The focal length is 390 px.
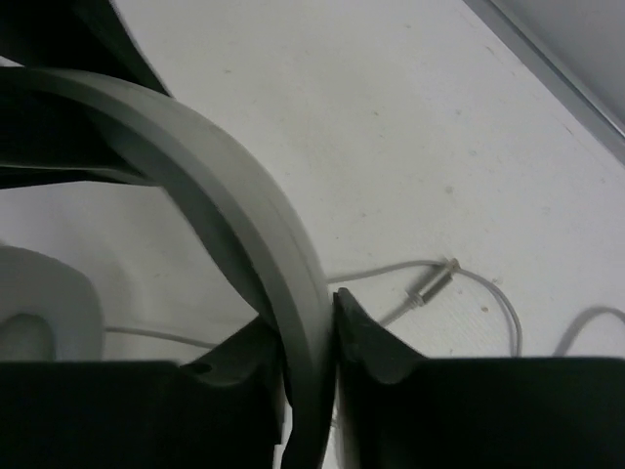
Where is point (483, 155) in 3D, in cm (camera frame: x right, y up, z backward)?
(15.7, 7.7, -35.5)

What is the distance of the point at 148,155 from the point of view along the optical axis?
0.347 feet

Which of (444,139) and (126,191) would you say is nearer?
(126,191)

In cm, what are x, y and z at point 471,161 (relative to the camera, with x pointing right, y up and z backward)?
(14.4, 7.1, -35.3)

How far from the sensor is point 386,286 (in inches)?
12.53

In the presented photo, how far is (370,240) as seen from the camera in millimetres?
327

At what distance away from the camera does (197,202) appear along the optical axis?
105mm

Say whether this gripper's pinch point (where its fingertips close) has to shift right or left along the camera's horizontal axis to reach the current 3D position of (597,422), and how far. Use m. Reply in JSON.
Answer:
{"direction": "right", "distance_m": 0.024}

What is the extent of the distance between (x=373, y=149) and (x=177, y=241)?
18.9cm

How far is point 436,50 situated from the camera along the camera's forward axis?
38.1cm

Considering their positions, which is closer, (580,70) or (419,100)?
(419,100)

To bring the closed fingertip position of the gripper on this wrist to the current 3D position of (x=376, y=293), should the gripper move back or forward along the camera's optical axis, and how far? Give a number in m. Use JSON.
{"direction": "forward", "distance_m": 0.168}

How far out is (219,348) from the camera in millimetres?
88

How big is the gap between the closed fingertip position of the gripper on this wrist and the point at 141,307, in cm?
20.5

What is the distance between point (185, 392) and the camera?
1.35 inches

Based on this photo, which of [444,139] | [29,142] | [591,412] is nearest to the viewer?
[591,412]

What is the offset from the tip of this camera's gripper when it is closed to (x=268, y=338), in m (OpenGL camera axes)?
(-0.010, -0.001, 0.055)

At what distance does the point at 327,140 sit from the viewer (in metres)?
0.347

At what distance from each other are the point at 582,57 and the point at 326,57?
0.906ft

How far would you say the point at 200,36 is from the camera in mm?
365

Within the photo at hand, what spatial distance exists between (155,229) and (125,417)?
0.309 meters

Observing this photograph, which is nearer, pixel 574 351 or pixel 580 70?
pixel 574 351

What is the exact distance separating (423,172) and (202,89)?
21.6 cm

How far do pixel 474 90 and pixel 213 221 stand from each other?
35.4 cm

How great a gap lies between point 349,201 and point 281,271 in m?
0.240

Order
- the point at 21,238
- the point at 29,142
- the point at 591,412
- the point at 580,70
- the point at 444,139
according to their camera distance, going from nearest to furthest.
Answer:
the point at 591,412, the point at 29,142, the point at 21,238, the point at 444,139, the point at 580,70

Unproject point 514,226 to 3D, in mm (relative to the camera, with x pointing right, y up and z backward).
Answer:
(178, 11, -340)
